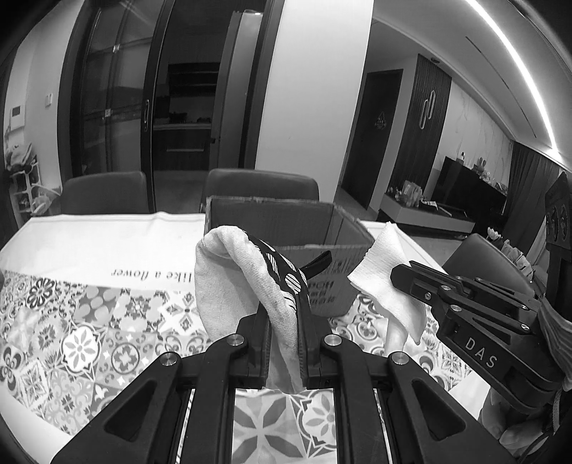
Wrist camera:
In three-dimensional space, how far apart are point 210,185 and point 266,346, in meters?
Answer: Somewhere around 0.625 meters.
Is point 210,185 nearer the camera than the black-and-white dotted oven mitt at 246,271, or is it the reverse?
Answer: The black-and-white dotted oven mitt at 246,271, I think.
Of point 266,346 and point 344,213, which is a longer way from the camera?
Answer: Point 344,213 is the more distant one.
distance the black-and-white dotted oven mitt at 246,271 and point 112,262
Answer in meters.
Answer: Looks like 0.447 meters.
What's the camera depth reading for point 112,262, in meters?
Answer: Estimated at 0.369 meters.
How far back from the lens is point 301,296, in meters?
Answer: It's 0.111 meters away.
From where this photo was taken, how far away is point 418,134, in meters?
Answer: It's about 2.073 meters away.
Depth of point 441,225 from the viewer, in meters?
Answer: I'd say 2.460 meters.
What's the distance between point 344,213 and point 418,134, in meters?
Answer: 2.617 meters
